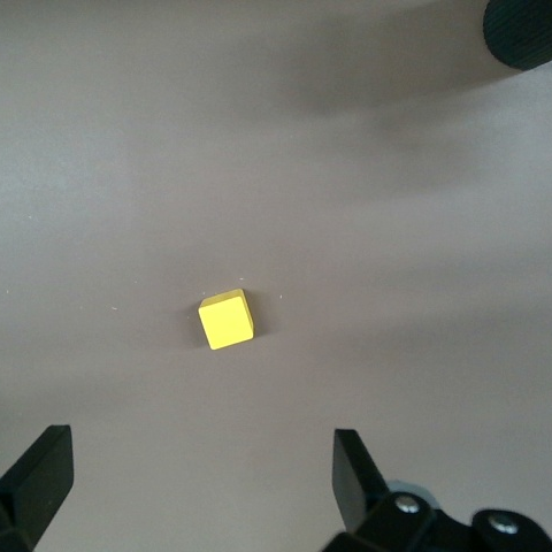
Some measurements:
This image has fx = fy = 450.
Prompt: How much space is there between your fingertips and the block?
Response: Around 31.7 centimetres

